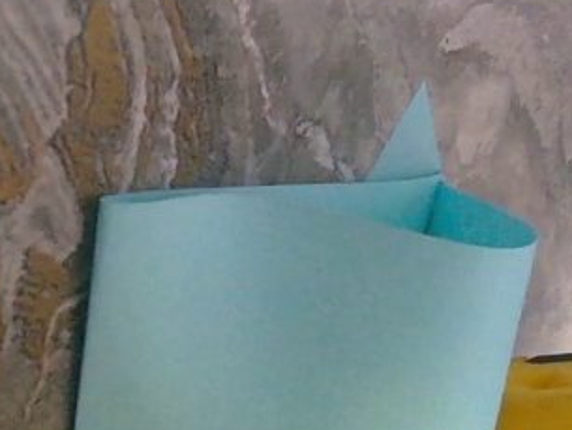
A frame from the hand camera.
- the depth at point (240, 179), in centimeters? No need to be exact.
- I'd estimate 8cm.
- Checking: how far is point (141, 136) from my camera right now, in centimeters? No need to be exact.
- 6cm.
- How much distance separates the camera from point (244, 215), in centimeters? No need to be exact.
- 7cm, roughly.
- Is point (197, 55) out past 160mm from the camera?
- No
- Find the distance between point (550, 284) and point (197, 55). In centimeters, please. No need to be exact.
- About 18cm.
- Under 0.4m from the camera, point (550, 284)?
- Yes
